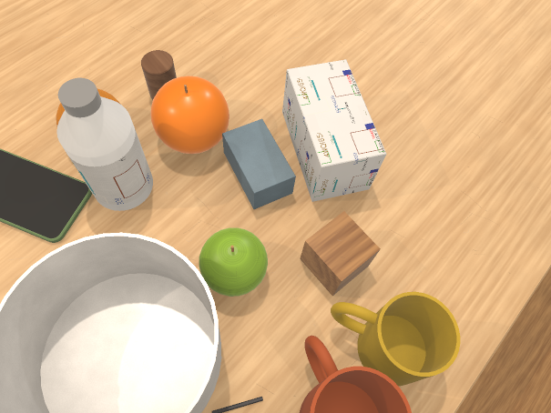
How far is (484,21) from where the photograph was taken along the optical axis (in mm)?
657

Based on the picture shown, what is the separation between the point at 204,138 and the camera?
0.490 m

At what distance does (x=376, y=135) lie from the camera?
47.0cm

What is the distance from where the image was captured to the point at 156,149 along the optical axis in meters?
0.537

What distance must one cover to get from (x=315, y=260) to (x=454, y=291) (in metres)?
0.152

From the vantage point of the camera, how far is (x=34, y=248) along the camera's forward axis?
47.9 cm

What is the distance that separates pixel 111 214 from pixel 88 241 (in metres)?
0.115

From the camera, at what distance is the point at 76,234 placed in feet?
1.600

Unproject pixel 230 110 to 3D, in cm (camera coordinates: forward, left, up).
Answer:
(56.7, 5.4, 11.5)

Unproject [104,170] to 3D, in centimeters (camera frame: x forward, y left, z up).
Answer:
(42.7, 15.5, 3.2)

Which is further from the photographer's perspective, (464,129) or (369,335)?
(464,129)

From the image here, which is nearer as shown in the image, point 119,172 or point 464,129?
point 119,172

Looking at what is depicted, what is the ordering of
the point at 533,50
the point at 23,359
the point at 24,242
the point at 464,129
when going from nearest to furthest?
the point at 23,359 < the point at 24,242 < the point at 464,129 < the point at 533,50

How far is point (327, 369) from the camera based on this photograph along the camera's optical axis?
36.9cm

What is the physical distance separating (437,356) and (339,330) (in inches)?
3.65

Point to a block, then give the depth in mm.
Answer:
[258, 164], 491 mm

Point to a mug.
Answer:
(404,336)

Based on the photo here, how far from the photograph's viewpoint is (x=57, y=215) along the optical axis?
1.598ft

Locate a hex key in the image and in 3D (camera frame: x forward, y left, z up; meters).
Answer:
(233,407), at (0.420, 0.037, -0.180)

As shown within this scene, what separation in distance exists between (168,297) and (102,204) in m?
0.126
